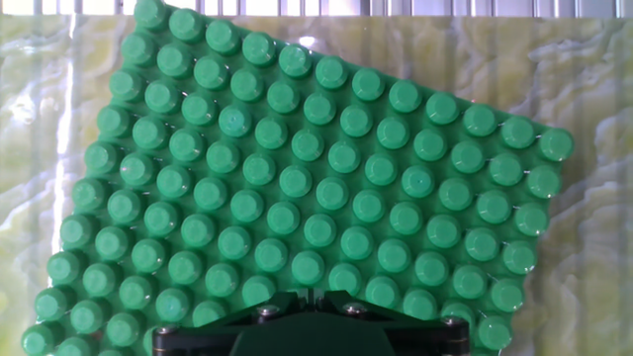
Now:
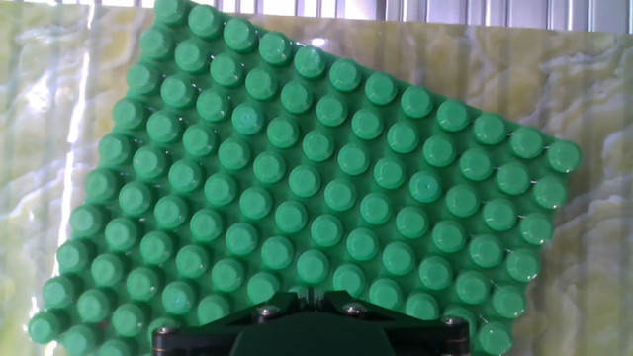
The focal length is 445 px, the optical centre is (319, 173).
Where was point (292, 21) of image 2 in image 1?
[276, 21]
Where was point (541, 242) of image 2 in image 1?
[537, 233]
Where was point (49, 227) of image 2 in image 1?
[41, 239]
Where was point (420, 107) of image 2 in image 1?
[409, 101]
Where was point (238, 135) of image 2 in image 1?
[226, 138]
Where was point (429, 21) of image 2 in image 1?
[414, 14]
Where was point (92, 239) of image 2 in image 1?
[83, 250]
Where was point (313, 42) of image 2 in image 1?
[299, 41]
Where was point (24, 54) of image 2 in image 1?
[5, 67]
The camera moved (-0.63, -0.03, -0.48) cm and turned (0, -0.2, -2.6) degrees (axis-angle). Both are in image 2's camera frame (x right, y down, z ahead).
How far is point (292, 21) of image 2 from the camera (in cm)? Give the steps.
Same point in image 1: (276, 21)
Lens distortion: small
Without the rotation = (276, 21) rotated by (0, 0.2, 2.6) degrees = (285, 19)
Parallax in x = 285 - 292 = -7 px, too small to triangulate
Depth: about 43.8 cm
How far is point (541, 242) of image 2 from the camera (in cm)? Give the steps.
Same point in image 1: (537, 233)
Lens distortion: small
Without the rotation = (537, 233) rotated by (0, 0.2, 2.6) degrees = (536, 243)
Parallax in x = 536 - 541 = -5 px, too small to triangulate
Depth: about 36.4 cm
